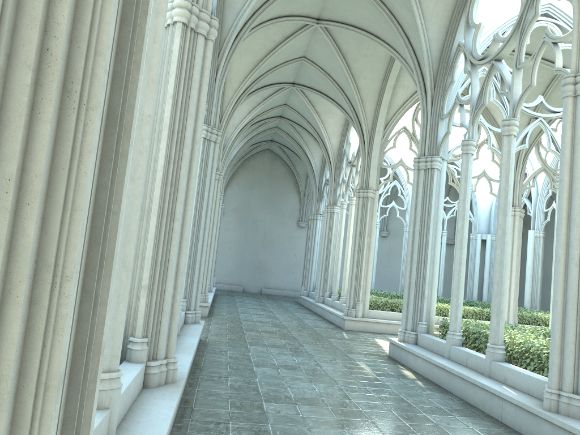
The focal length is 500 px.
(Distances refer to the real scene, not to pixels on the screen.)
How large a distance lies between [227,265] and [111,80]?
25.3m

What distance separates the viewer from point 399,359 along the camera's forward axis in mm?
9663

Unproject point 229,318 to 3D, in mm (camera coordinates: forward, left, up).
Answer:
(13819, 1675, -2781)

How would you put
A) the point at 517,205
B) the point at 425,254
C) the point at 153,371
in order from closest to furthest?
the point at 153,371
the point at 425,254
the point at 517,205

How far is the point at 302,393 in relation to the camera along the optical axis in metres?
6.43

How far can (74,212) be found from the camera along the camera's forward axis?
1.19 metres

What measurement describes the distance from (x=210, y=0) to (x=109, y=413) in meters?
4.09

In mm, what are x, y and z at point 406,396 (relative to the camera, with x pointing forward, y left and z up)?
(6844, -1586, -2443)

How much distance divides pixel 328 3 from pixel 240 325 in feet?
26.4

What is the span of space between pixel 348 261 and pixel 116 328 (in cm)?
1337

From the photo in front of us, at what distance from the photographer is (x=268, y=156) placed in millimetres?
27411

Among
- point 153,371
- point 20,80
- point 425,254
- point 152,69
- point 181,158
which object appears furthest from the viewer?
point 425,254

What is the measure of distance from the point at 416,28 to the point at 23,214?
33.2ft

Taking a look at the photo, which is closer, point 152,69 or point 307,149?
point 152,69

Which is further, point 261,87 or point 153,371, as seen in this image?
point 261,87

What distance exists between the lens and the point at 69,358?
4.93 ft

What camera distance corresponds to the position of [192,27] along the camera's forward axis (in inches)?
195

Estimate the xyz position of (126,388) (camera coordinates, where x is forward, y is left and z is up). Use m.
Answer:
(3.67, 1.20, -1.25)

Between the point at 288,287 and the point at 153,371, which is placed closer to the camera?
the point at 153,371

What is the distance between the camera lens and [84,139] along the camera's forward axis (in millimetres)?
1209

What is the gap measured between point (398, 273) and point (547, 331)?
18.7 meters

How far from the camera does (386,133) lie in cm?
1472

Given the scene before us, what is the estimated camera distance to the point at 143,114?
3.37m
